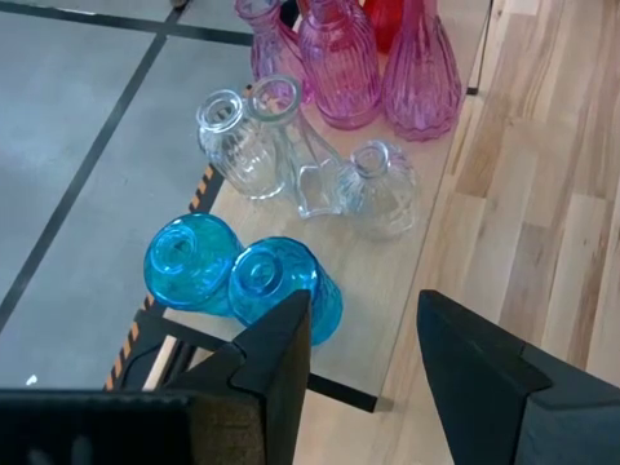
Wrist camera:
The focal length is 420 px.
the spot at column 412, row 395 z distance from camera (meters): 0.426
depth at the spot at column 18, row 114 (meters): 2.100
the spot at column 176, row 145 or the spot at column 539, row 89 farther away: spot at column 176, row 145
true distance the spot at column 539, row 89 to the spot at column 176, row 145 (meters): 1.527
